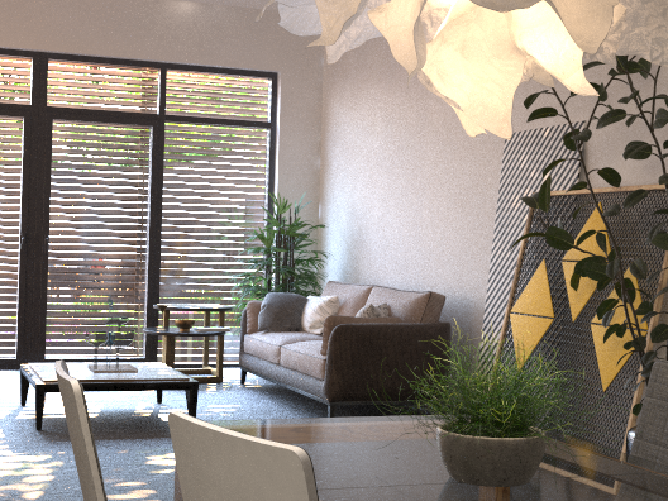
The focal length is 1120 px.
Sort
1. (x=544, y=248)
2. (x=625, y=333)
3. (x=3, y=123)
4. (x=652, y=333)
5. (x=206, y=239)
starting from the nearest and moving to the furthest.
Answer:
1. (x=652, y=333)
2. (x=625, y=333)
3. (x=544, y=248)
4. (x=3, y=123)
5. (x=206, y=239)

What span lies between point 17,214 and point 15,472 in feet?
16.1

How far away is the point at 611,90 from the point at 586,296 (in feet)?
3.99

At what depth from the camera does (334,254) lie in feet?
35.0

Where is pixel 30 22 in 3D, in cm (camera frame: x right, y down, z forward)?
(-274, -207, 1011)

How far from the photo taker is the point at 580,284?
21.0ft

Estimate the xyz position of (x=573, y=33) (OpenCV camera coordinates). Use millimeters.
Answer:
(460, -417, 2150)

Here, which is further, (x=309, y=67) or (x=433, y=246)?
(x=309, y=67)

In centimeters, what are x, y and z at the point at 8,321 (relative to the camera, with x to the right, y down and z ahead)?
(-298, 65, 1025)

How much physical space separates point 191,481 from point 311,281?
9.19 m

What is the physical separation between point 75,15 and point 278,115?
214 cm

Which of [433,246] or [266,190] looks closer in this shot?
[433,246]

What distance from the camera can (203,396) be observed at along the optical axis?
8.81 metres

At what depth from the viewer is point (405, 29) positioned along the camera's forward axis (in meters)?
2.27

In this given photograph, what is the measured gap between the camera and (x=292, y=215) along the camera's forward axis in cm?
1103

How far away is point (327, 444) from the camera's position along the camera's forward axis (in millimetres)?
2808

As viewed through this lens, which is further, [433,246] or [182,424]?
[433,246]

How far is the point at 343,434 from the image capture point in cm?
297

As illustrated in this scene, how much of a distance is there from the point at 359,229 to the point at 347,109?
1.20 meters

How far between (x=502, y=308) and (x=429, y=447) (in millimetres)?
4632

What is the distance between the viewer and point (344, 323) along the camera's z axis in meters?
7.78

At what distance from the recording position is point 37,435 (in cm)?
684

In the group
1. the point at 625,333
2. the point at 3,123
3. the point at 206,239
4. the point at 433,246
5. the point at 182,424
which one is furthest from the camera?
the point at 206,239
